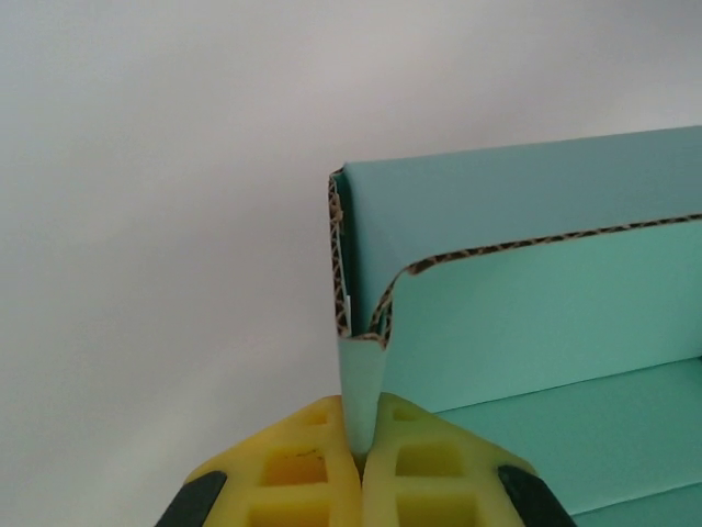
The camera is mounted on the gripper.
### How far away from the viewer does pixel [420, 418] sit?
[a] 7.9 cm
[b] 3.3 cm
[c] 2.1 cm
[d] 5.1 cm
[a]

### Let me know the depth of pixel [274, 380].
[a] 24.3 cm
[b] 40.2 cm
[a]

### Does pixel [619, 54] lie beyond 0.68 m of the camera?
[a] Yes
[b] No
[b]

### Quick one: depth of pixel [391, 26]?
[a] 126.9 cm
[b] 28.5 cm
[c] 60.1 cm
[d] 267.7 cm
[b]

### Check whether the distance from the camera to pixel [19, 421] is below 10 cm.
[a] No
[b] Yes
[a]

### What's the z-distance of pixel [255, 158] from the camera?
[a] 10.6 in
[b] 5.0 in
[a]

